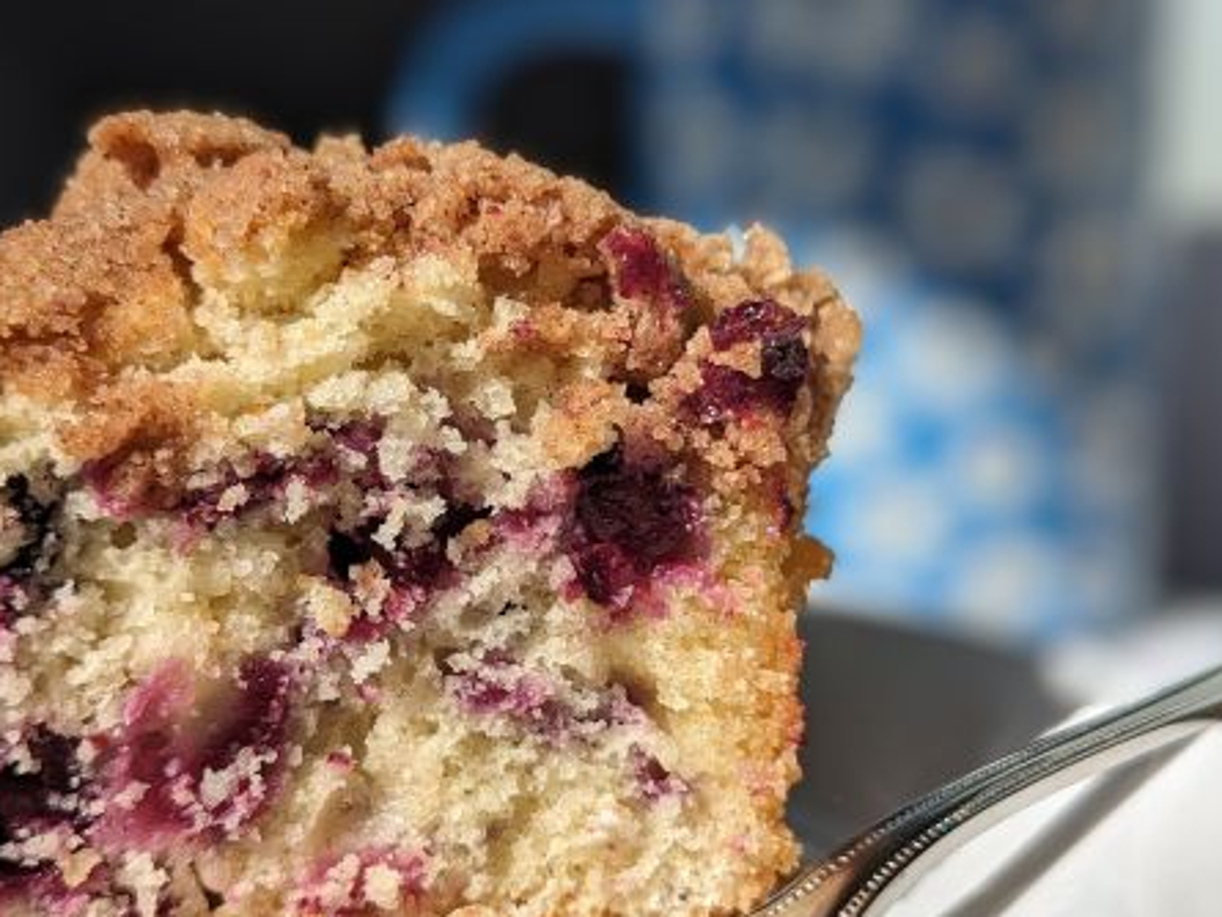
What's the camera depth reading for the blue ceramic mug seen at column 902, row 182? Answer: Approximately 45.8 centimetres.
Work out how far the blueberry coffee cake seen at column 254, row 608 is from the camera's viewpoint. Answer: Approximately 29.6 centimetres.
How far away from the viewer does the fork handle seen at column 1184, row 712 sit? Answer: Approximately 28.5 centimetres.
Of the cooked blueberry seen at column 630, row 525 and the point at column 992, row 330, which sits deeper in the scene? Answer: The point at column 992, row 330.
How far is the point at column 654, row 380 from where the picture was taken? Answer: Approximately 29.5 centimetres.
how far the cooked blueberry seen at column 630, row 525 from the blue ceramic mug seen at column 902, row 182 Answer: Approximately 17.3 centimetres.
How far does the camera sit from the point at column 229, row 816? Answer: Approximately 30.0 centimetres.
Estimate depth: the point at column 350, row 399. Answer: Approximately 29.0 centimetres.
